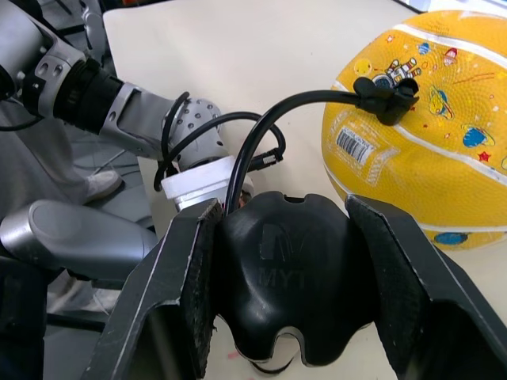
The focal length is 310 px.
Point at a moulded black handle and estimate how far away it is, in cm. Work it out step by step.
Position in the image: (290, 276)
Endpoints: (218, 278), (375, 278)
Apparent size = 375 - 218 = 157 px
Physical size ~ 3.9 cm
Depth = focal length * physical size / apparent size = 310 * 3.9 / 157 = 7.7 cm
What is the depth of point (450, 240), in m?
0.213
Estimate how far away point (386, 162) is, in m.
0.207
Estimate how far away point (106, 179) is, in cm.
119.6
